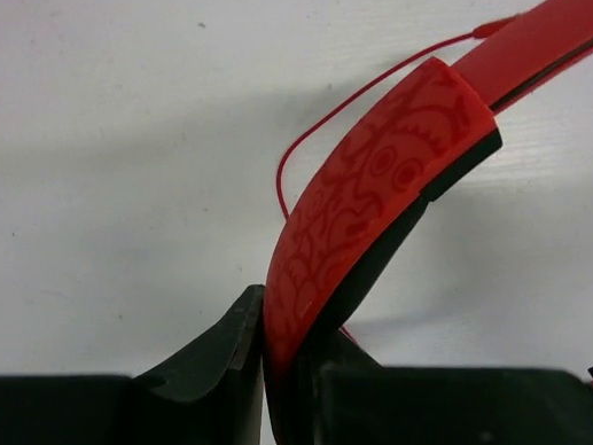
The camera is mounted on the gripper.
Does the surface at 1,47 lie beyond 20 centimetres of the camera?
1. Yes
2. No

1

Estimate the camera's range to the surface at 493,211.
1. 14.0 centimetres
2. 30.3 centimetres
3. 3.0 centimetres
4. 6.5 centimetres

2

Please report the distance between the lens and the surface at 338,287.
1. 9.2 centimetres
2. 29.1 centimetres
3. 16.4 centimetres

1

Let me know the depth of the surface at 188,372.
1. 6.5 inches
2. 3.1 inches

2

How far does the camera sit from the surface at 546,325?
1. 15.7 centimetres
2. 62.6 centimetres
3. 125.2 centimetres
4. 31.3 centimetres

4

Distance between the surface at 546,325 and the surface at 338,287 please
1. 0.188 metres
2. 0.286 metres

2

